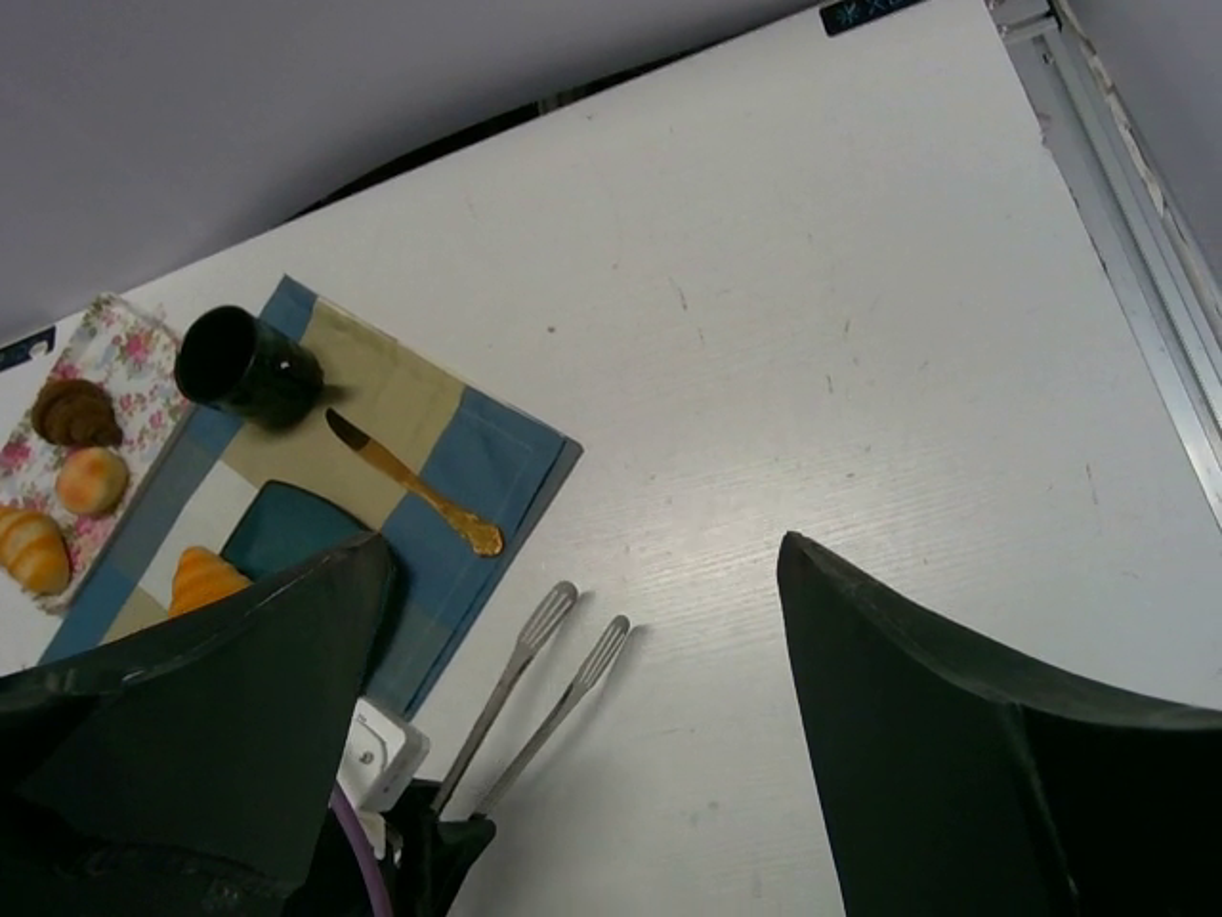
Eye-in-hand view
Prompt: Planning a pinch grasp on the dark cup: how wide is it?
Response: 78 mm

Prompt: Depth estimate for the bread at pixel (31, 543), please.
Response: 717 mm

